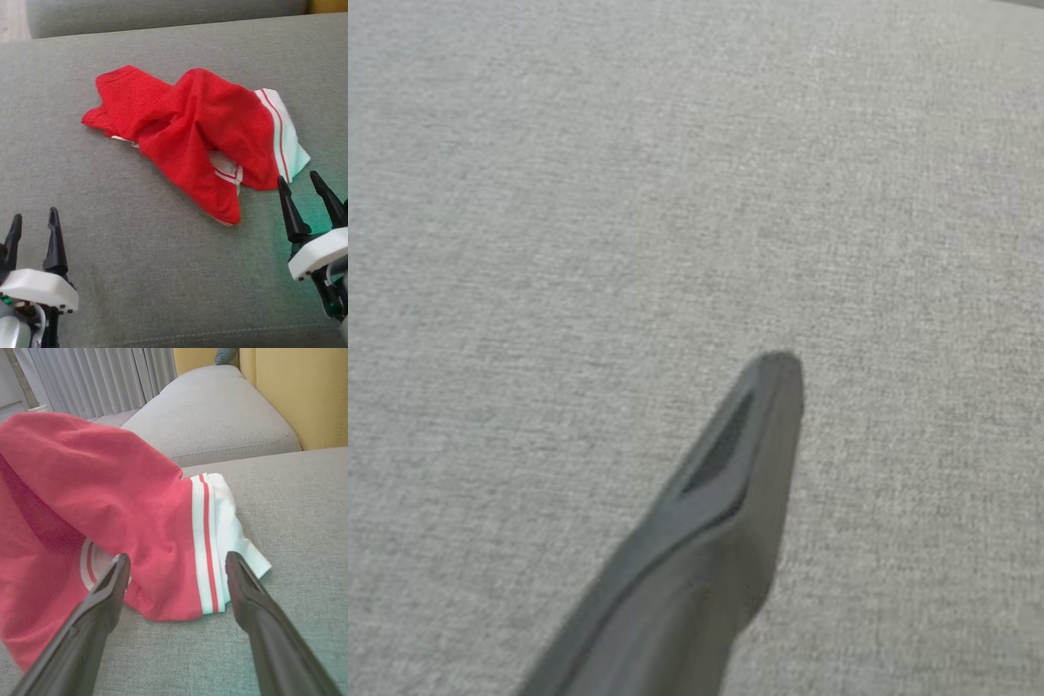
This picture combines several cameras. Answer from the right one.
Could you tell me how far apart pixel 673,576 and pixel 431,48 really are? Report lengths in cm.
26.6 centimeters
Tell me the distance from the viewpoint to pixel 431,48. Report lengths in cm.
30.3 centimeters
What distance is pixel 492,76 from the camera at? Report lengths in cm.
28.8 centimeters
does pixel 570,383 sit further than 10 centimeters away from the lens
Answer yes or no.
Yes
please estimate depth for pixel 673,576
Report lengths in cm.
7.8 centimeters
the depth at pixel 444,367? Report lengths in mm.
202 millimeters
